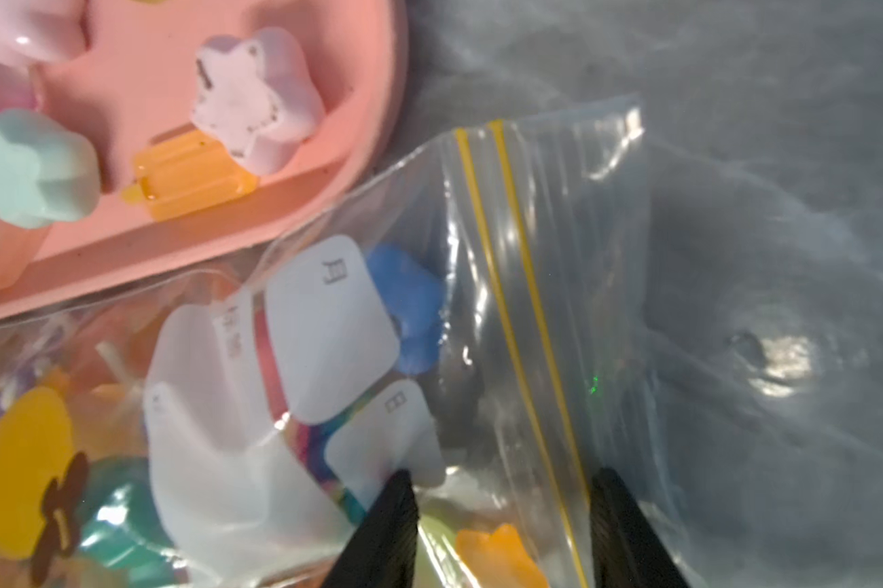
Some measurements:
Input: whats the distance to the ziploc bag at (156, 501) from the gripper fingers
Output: 6.6 centimeters
